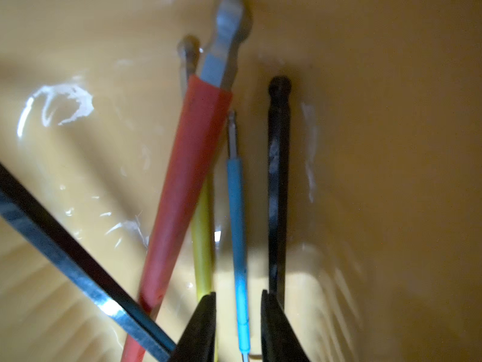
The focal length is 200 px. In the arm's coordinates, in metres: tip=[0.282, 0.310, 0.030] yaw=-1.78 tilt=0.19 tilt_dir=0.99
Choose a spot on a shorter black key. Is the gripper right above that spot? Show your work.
Shorter black key: at (278, 188)
Going straight down, the gripper lands at: (238, 290)
Offset right in the picture ~ 0.015 m
Offset up in the picture ~ 0.050 m
Picture right, in the arm's axes = (cos(yaw), sin(yaw)) = (cos(-1.78), sin(-1.78)) = (-0.208, -0.978)
Picture up, in the arm's axes = (-sin(yaw), cos(yaw)) = (0.978, -0.208)
Move = offset right * picture right + offset up * picture up = 0.015 * (-0.208, -0.978) + 0.050 * (0.978, -0.208) = (0.046, -0.025) m
Goal = tip + move = (0.282, 0.310) + (0.046, -0.025) = (0.328, 0.285) m
Length of the move = sqrt(0.046**2 + (-0.025)**2) = 0.052 m
Lined up (within 0.02 m)? 0.052 >= 0.02, so no
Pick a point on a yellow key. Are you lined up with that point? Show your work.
Yellow key: at (202, 250)
Going straight down, the gripper lands at: (238, 290)
Offset right in the picture ~ -0.016 m
Offset up in the picture ~ 0.023 m
Picture right, in the arm's axes = (cos(yaw), sin(yaw)) = (cos(-1.78), sin(-1.78)) = (-0.208, -0.978)
Picture up, in the arm's axes = (-sin(yaw), cos(yaw)) = (0.978, -0.208)
Move = offset right * picture right + offset up * picture up = -0.016 * (-0.208, -0.978) + 0.023 * (0.978, -0.208) = (0.026, 0.011) m
Goal = tip + move = (0.282, 0.310) + (0.026, 0.011) = (0.308, 0.321) m
Length of the move = sqrt(0.026**2 + 0.011**2) = 0.028 m
Lined up (within 0.02 m)? 0.028 >= 0.02, so no
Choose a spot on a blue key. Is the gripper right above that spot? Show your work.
Blue key: at (236, 203)
Going straight down, the gripper lands at: (238, 290)
Offset right in the picture ~ -0.001 m
Offset up in the picture ~ 0.045 m
Picture right, in the arm's axes = (cos(yaw), sin(yaw)) = (cos(-1.78), sin(-1.78)) = (-0.208, -0.978)
Picture up, in the arm's axes = (-sin(yaw), cos(yaw)) = (0.978, -0.208)
Move = offset right * picture right + offset up * picture up = -0.001 * (-0.208, -0.978) + 0.045 * (0.978, -0.208) = (0.044, -0.008) m
Goal = tip + move = (0.282, 0.310) + (0.044, -0.008) = (0.326, 0.302) m
Length of the move = sqrt(0.044**2 + (-0.008)**2) = 0.045 m
Lined up (within 0.02 m)? 0.045 >= 0.02, so no
